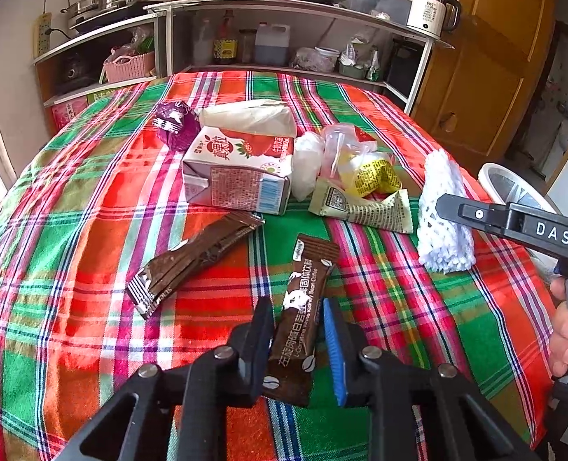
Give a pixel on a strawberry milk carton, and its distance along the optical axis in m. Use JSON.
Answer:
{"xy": [238, 170], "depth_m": 0.149}

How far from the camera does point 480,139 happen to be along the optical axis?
109.9 cm

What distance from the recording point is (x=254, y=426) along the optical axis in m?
0.083

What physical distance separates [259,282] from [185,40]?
3.846ft

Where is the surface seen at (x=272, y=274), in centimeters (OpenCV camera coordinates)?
(-0.6, 2.5, 14.2)

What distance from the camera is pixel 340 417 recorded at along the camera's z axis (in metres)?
0.088

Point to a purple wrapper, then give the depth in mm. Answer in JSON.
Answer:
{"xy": [174, 126], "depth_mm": 181}

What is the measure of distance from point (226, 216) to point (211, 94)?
26.4 centimetres

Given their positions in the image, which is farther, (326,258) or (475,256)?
(475,256)

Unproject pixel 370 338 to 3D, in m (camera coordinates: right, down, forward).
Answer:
(0.045, 0.056, 0.118)

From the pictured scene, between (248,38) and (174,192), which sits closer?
(174,192)

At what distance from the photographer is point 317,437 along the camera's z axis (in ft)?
0.266

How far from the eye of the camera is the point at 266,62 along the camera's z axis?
1007 mm

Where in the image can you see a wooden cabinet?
[498,59]

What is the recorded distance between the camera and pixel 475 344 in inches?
4.46

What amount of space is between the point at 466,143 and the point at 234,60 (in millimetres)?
1338

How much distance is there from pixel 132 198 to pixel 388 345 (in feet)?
0.654

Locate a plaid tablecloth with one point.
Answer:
(73, 211)

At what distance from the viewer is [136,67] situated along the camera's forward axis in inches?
27.26

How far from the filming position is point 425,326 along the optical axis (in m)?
0.123

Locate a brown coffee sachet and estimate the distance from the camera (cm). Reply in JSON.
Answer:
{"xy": [300, 313], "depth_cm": 11.1}

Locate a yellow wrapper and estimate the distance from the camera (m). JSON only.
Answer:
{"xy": [374, 178], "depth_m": 0.188}

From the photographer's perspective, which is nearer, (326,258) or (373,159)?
(326,258)
